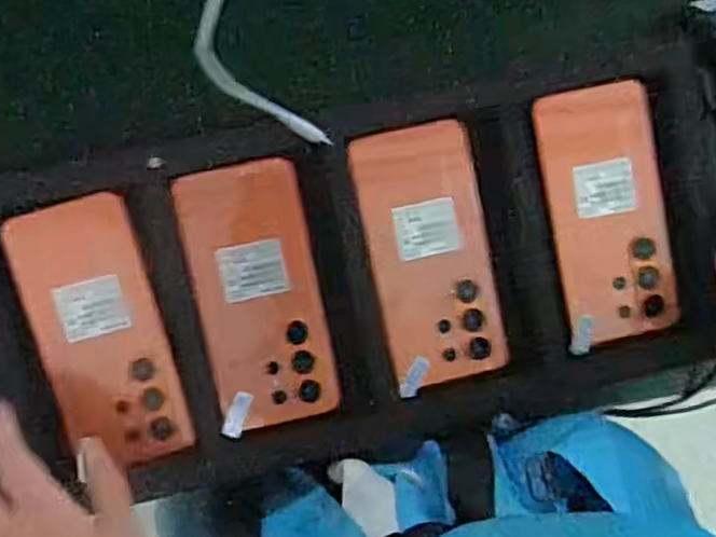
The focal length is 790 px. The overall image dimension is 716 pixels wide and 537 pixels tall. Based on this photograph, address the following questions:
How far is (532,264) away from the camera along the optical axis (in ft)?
1.78

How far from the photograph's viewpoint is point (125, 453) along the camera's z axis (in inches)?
19.76

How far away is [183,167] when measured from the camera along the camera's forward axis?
0.49 m

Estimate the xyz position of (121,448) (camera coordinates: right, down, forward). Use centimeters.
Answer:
(-15.0, 11.4, 50.2)

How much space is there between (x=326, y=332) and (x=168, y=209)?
0.13 metres

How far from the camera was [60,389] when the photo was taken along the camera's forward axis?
1.630ft

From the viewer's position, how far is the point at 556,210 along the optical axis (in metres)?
0.53

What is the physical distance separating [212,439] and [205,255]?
119 mm

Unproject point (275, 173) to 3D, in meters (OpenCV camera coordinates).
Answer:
(-0.052, -0.061, 0.504)

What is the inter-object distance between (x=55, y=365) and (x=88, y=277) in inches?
2.33

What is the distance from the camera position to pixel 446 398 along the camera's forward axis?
0.53m

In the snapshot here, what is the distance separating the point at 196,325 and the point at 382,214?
0.14 metres

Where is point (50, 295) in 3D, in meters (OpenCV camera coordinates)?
(-0.190, 0.017, 0.489)

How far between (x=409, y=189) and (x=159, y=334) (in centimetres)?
18.5

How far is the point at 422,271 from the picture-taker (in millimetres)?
524

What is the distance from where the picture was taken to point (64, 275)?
48.7 centimetres

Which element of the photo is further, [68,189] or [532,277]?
[532,277]

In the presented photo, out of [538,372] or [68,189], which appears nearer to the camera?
[68,189]

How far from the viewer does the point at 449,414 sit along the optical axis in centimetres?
52.9

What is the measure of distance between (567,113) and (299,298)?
8.35 inches
